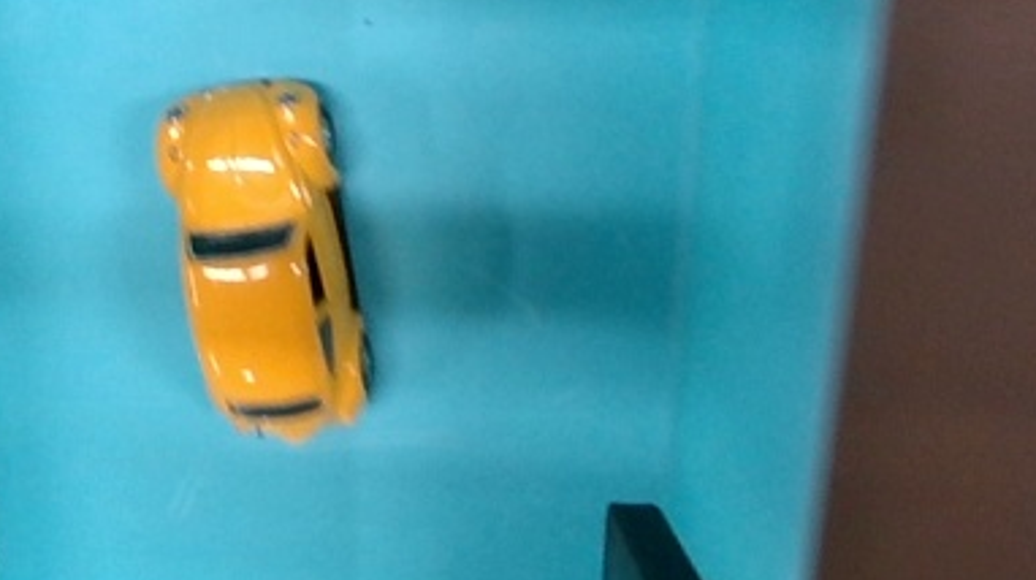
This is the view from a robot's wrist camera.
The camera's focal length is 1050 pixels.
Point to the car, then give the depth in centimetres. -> <267, 296>, 27 cm
